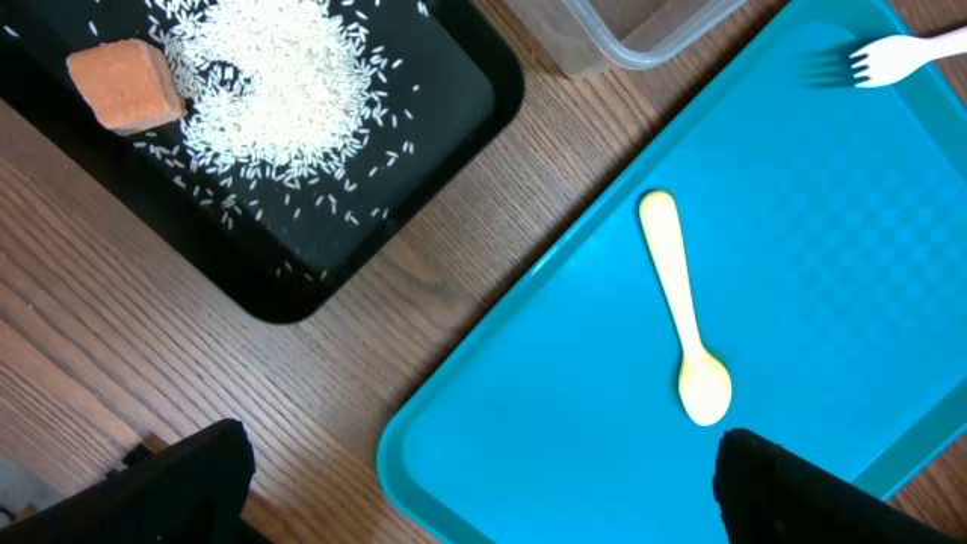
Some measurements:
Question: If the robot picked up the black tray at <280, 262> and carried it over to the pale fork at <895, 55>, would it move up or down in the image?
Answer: Up

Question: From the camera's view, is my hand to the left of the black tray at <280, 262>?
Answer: No

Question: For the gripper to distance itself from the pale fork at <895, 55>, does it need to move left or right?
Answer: Left

